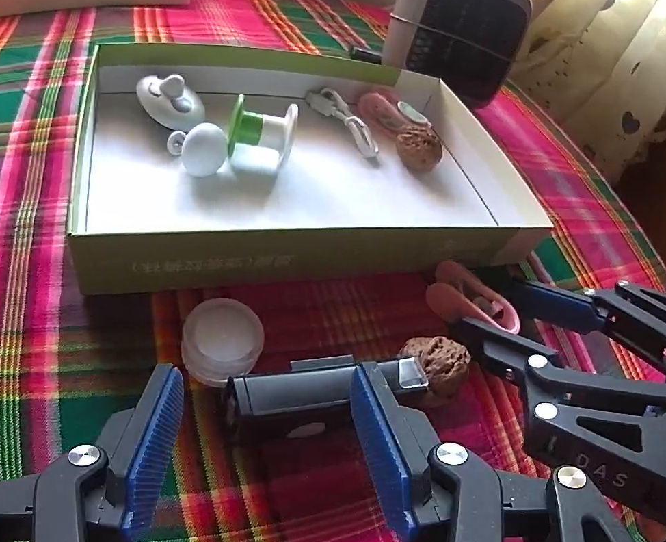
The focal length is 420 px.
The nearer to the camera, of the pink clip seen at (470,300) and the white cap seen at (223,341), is the white cap.
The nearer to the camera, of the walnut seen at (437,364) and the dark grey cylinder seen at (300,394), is the dark grey cylinder.
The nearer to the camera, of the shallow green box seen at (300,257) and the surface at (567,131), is the shallow green box seen at (300,257).
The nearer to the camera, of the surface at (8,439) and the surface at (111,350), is the surface at (8,439).
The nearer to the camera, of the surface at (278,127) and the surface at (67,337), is the surface at (67,337).
